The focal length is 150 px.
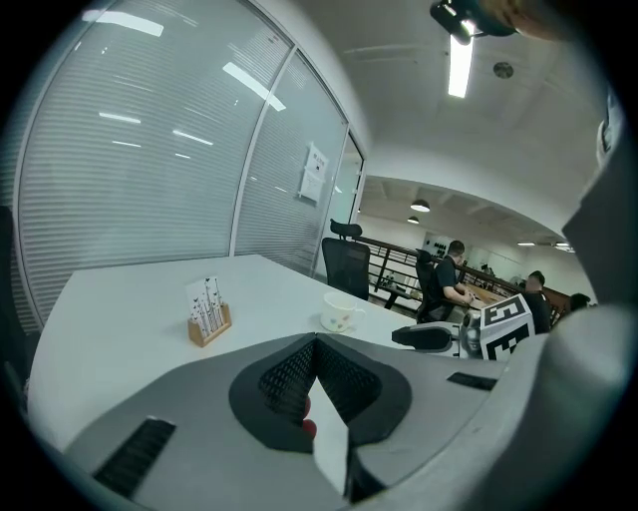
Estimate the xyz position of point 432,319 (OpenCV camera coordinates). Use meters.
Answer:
(1.201, 0.689, 1.321)

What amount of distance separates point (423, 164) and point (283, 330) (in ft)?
9.89

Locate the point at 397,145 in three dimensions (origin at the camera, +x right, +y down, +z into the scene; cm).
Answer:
(140.0, -200.2, 218.9)

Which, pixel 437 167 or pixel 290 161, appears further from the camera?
pixel 437 167

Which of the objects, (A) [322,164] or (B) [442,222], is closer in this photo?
(A) [322,164]

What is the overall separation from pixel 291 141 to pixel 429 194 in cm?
508.6

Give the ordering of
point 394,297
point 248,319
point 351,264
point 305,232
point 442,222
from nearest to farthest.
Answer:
point 248,319 → point 394,297 → point 351,264 → point 305,232 → point 442,222

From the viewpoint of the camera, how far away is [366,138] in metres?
2.05

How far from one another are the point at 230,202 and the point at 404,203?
17.078 ft

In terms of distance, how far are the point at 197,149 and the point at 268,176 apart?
0.48m

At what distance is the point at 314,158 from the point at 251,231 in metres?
0.88

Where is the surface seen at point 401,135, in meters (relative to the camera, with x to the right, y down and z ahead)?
(1.499, -2.224, 2.137)

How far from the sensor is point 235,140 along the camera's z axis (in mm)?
640

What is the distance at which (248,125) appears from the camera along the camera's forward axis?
657mm

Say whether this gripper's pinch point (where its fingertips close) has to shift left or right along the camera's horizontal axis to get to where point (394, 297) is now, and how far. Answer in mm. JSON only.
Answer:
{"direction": "right", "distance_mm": 616}

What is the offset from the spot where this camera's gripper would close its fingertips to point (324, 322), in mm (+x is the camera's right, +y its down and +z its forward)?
(5, 144, 310)

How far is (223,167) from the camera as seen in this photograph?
650mm

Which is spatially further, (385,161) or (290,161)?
(385,161)

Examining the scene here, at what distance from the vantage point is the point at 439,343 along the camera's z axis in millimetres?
182

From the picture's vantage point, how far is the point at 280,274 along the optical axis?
0.75m

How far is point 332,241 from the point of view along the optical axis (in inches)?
50.92

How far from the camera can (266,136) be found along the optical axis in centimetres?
79.0

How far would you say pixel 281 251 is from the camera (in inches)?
50.26

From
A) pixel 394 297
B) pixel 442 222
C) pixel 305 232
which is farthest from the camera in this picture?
pixel 442 222

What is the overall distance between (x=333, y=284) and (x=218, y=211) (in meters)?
0.96

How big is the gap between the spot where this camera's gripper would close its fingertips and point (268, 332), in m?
0.32

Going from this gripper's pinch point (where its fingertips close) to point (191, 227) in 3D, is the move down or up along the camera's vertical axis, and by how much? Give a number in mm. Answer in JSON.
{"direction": "up", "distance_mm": 196}
